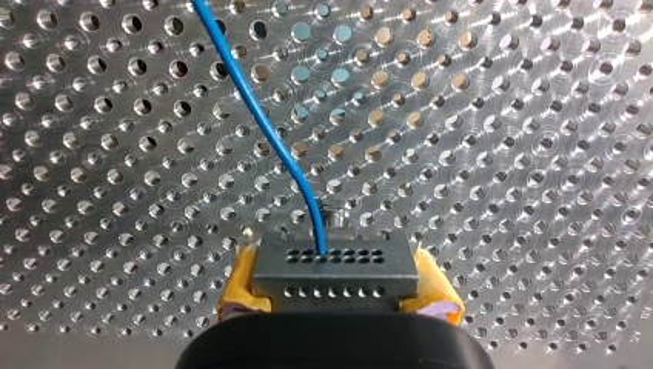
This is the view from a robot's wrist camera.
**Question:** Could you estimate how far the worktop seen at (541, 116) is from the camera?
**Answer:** approx. 242 mm

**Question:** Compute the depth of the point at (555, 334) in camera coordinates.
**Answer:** approx. 308 mm

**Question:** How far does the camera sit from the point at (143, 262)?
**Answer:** approx. 283 mm

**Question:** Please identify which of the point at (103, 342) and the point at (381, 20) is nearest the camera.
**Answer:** the point at (381, 20)

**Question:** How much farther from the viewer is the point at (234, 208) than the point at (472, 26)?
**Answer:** approx. 44 mm

